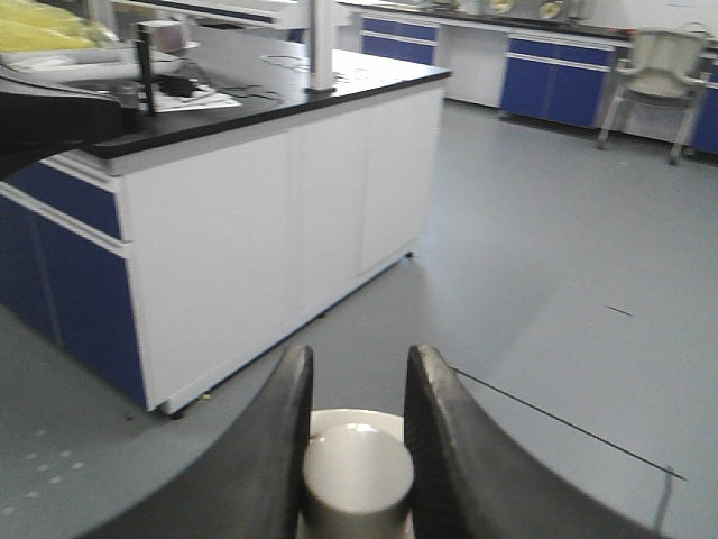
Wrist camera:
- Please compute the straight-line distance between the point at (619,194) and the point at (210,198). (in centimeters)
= 269.3
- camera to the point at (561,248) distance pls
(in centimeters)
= 255.8
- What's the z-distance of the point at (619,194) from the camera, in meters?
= 3.256
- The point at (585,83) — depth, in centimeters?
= 416.1
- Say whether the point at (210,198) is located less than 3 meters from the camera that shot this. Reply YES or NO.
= YES
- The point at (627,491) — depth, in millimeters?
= 1363
